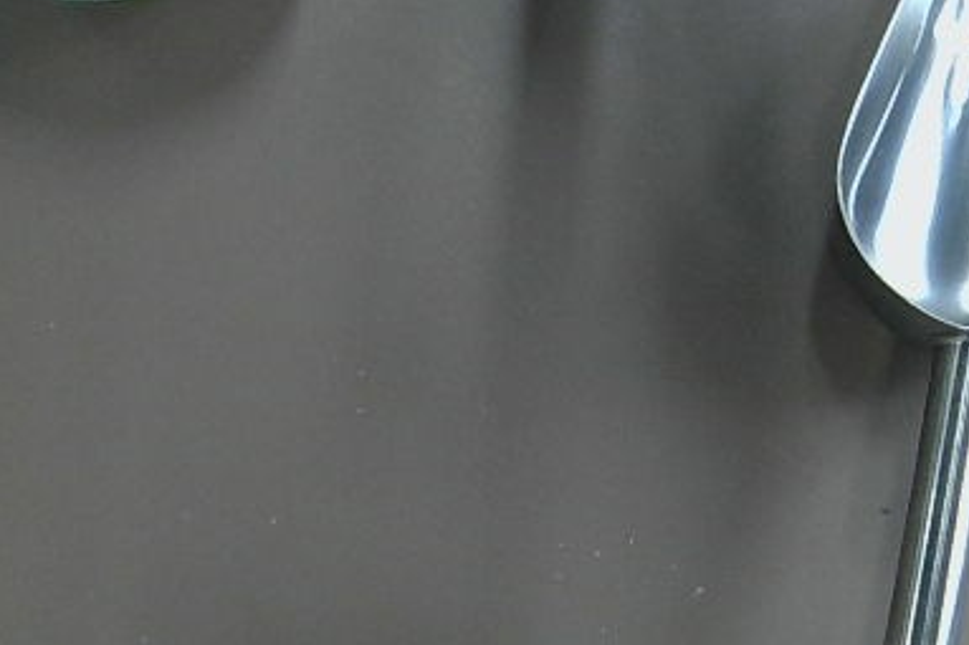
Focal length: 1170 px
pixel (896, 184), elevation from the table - 0.030 meters
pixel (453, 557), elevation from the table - 0.000 meters
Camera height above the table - 0.368 meters
